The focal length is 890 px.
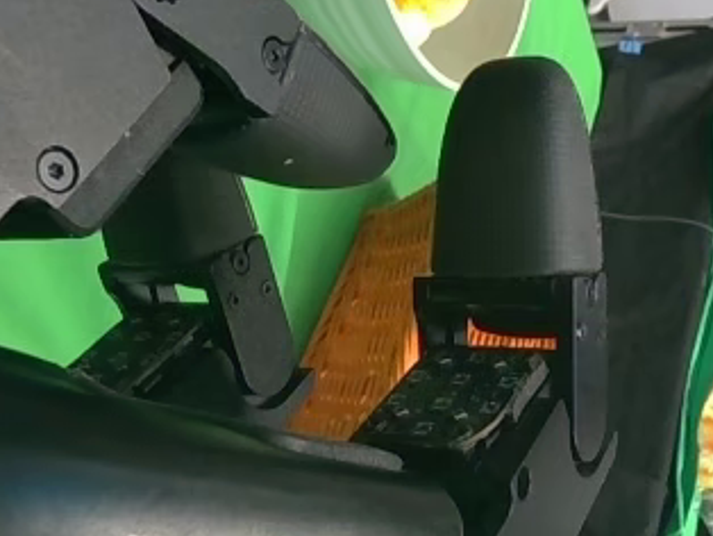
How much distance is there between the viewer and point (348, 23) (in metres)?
0.398

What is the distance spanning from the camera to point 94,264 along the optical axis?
35.7 cm

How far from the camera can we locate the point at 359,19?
39.1 centimetres

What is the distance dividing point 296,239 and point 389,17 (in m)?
0.136

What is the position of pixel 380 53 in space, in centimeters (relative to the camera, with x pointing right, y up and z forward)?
(1.2, 9.7, 40.8)

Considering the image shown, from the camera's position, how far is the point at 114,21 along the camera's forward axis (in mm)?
110

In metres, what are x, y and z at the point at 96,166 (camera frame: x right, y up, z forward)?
(-0.029, 0.012, 0.107)

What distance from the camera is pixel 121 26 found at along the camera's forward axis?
11.1 cm

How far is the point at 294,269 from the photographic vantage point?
0.466 metres

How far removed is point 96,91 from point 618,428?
98.3 centimetres

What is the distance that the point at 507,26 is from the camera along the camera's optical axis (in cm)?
50.4

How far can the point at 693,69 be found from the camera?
1.242m

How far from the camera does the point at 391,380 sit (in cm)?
40.7

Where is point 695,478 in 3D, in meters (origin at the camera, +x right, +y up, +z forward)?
(0.411, -0.255, 1.020)
